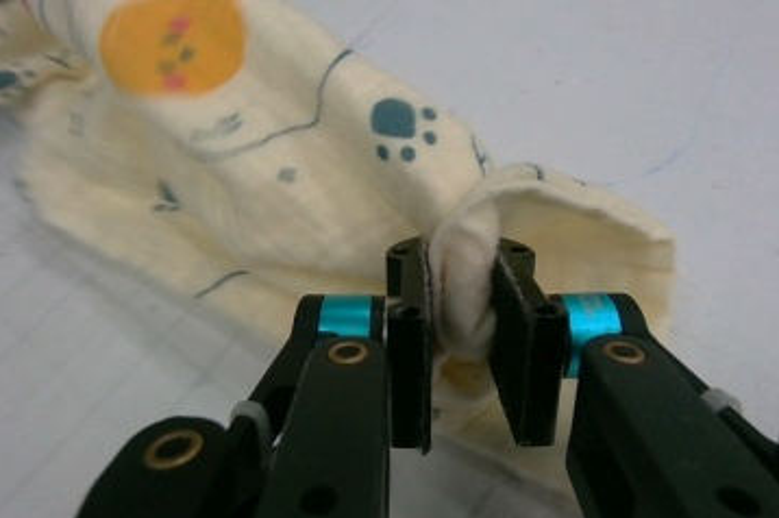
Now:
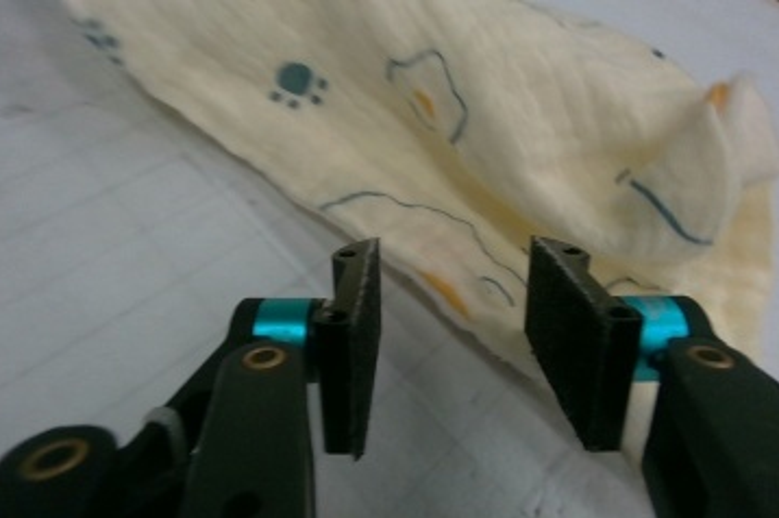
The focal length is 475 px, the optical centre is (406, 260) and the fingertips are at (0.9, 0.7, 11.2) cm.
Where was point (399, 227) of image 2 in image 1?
[271, 304]
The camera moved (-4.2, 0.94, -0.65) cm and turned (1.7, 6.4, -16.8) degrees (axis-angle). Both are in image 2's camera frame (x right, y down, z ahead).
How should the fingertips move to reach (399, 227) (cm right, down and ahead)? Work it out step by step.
Match in image 1: (271, 304)
Lens distortion: small
Without the rotation = (271, 304) rotated by (-1.7, -6.4, 16.8) degrees = (202, 269)
Parallax in x = 202 - 399 = -197 px
Pixels from centre = 202 - 406 = -204 px
Depth = (focal length * move right - pixels from centre * move ahead) / parallax = (475 * (-4.2) - (-204) * (-0.65)) / (-197) = (-1995 - 132.6) / (-197) = -2127.6 / (-197) = 10.8 cm
Right of the camera = (x - centre x) * depth / focal length = (399 - 406) * 10.8 / 475 = -0.2 cm
Down from the camera = (y - centre y) * depth / focal length = (227 - 260) * 10.8 / 475 = -0.8 cm
From the fingertips = (right, down, depth) - fingertips = (-0.2, -0.8, 10.8) - (0.9, 0.7, 11.2) = (-1.1, -1.5, -0.4) cm
If I closed now, would that point be between the fingertips? maybe
